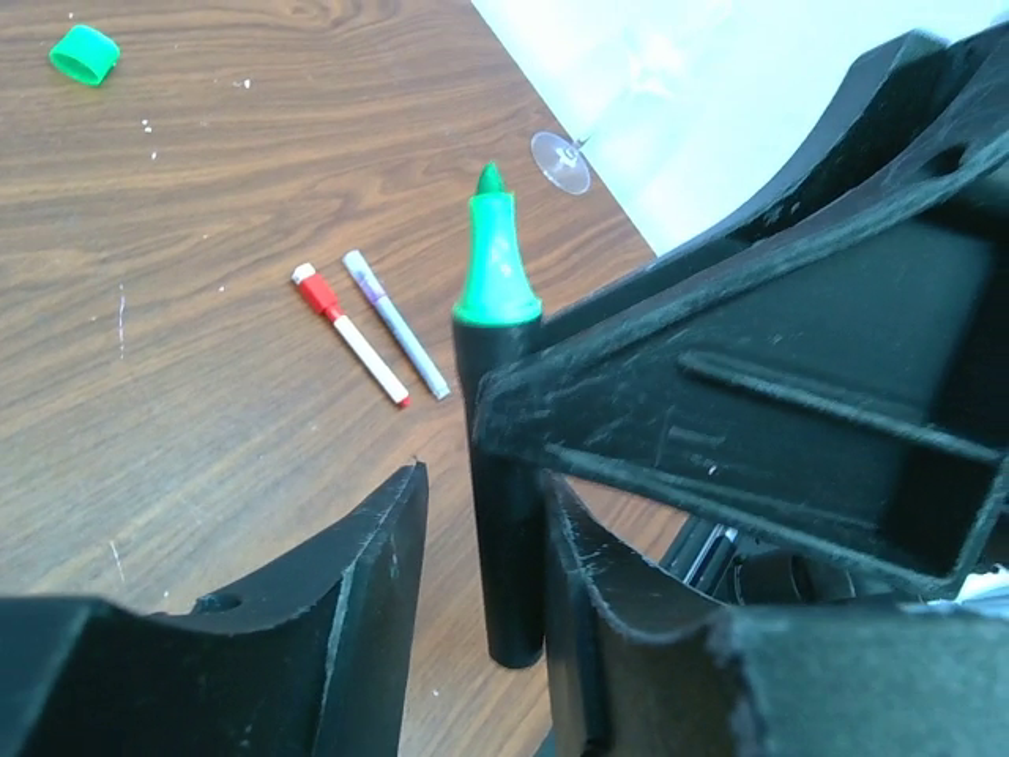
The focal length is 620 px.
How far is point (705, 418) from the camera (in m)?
0.11
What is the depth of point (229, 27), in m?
0.46
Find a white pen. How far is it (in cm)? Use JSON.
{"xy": [363, 275], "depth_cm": 42.5}
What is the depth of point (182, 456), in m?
0.32
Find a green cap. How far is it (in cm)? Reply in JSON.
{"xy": [85, 54], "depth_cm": 36.4}
